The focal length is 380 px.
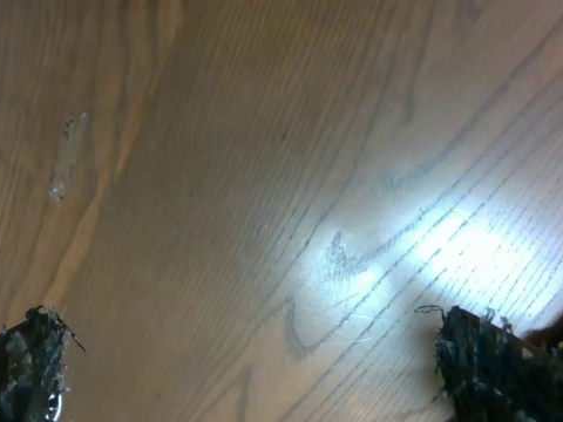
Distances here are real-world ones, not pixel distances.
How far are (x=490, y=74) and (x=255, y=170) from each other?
177 millimetres

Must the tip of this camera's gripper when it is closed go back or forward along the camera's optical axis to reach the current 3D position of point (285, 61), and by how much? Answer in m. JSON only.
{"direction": "forward", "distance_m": 0.177}

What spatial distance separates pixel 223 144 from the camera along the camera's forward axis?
0.953ft

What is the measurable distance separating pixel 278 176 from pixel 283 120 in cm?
4.3

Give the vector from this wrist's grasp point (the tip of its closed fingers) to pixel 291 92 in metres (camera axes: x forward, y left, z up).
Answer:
(0.184, -0.017, 0.121)

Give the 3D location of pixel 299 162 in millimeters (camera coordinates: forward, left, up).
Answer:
(296, -13, 37)

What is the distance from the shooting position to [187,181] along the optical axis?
30.0cm

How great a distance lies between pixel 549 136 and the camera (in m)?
0.291

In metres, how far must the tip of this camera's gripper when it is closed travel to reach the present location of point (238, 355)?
0.284

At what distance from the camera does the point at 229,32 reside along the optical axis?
0.867 feet

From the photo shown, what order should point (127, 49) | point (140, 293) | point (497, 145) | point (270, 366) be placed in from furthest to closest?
point (270, 366)
point (140, 293)
point (497, 145)
point (127, 49)

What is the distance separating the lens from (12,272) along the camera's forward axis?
1.078ft

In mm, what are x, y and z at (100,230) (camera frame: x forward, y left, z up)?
(314, 157, -17)

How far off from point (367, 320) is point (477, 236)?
0.372 feet

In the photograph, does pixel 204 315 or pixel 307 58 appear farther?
pixel 204 315

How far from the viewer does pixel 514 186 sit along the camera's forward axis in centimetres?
30.4

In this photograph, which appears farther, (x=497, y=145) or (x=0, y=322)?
(x=0, y=322)

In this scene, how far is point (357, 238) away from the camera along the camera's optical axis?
317 millimetres

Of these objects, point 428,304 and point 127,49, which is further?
point 428,304

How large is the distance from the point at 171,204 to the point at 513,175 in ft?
0.862

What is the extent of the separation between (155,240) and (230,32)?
176mm

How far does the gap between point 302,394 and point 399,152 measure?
244 mm

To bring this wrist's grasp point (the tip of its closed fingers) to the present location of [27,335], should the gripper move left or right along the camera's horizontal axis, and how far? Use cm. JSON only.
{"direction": "left", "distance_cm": 4.4}

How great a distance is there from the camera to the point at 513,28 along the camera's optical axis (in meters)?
0.267

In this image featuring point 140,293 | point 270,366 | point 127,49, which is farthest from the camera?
point 270,366

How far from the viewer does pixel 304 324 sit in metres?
0.345

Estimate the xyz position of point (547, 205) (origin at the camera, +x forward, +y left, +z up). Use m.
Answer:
(0.309, -0.200, 0.004)
